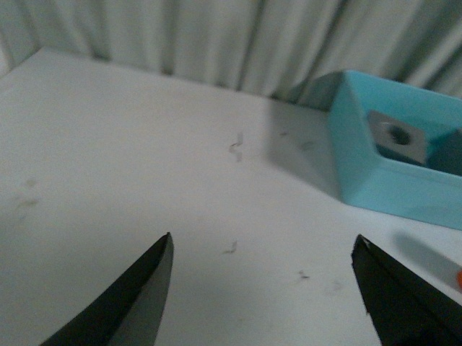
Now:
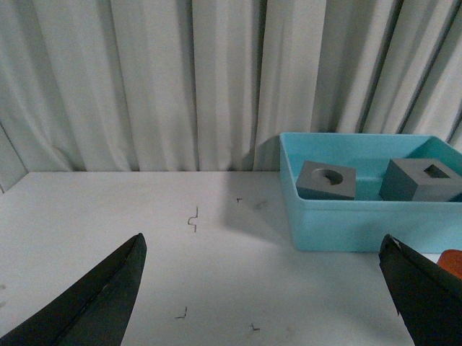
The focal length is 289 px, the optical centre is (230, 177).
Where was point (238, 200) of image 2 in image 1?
[283, 134]
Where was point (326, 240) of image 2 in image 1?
[380, 200]
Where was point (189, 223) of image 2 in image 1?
[232, 150]
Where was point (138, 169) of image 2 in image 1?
[172, 72]
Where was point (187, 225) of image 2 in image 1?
[229, 151]
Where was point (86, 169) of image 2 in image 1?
[110, 58]
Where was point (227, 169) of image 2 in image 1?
[270, 96]
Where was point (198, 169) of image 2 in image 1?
[239, 87]
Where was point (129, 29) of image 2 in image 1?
out of view
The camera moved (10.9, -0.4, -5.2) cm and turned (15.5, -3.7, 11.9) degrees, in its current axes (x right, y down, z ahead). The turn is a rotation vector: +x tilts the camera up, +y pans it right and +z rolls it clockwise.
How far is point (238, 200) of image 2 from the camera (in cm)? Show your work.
Match in image 1: (283, 134)
Lens distortion: small
With the camera's turn undone = (283, 134) rotated by (-15.5, 3.7, -11.9) degrees = (300, 200)
Disparity in x = 300 − 238 = 62 px
Pixels from centre = 300 − 230 = 70 px
Depth = (focal length × move right − pixels from centre × move ahead) / disparity = (289 × 10.9 − 70 × (-5.2)) / 62 = (3150.1 − (-364)) / 62 = 3514.1 / 62 = 56.7 cm
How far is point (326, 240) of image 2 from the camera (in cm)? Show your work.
Match in image 1: (380, 200)
Lens distortion: small
With the camera's turn undone = (380, 200) rotated by (-15.5, 3.7, -11.9) degrees = (422, 247)
Disparity in x = 422 − 326 = 96 px
Pixels from centre = 422 − 230 = 192 px
Depth = (focal length × move right − pixels from centre × move ahead) / disparity = (289 × 10.9 − 192 × (-5.2)) / 96 = (3150.1 − (-998.4)) / 96 = 4148.5 / 96 = 43.2 cm
